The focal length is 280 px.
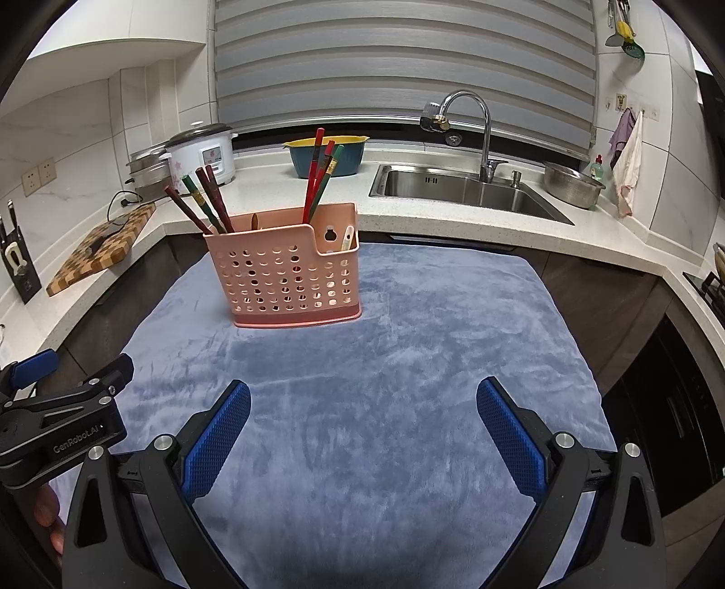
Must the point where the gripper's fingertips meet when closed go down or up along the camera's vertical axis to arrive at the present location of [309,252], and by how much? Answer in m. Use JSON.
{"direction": "up", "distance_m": 0.096}

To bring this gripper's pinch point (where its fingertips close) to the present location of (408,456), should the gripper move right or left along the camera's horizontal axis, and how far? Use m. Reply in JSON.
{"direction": "right", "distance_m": 0.040}

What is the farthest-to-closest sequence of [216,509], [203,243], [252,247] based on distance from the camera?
[203,243] → [252,247] → [216,509]

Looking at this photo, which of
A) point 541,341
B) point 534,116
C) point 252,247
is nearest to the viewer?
point 252,247

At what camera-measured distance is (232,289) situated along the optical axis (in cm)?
33.9

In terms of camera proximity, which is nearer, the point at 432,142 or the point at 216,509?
the point at 216,509

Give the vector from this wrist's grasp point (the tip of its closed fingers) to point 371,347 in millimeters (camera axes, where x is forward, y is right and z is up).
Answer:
(209, 8, -16)

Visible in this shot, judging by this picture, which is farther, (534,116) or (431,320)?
(534,116)

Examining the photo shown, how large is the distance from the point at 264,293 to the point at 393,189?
0.793 m

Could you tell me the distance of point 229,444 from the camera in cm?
8.3

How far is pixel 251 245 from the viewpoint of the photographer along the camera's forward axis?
29.8cm

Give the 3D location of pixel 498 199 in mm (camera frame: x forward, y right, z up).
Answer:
(914, 501, 394)

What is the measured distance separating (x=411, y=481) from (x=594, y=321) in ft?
2.703

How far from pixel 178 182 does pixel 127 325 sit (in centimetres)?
52.3

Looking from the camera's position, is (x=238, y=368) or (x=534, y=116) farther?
(x=534, y=116)

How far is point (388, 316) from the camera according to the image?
0.383 meters

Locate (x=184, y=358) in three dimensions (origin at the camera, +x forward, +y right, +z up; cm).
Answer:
(32.2, -24.5, -7.4)

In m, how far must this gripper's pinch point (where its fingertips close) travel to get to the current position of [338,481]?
0.150

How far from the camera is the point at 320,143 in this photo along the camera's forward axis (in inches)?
10.65

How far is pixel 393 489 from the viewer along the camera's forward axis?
0.677 feet

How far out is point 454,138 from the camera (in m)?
0.970

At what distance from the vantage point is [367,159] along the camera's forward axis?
1.005 metres

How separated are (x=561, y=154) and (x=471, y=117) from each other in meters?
0.473

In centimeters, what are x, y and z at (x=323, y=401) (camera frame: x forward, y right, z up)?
(27.9, -4.3, -10.1)

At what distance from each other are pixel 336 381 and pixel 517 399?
0.662ft

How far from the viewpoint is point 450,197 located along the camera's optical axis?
0.980 meters

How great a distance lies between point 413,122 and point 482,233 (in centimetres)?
67.2
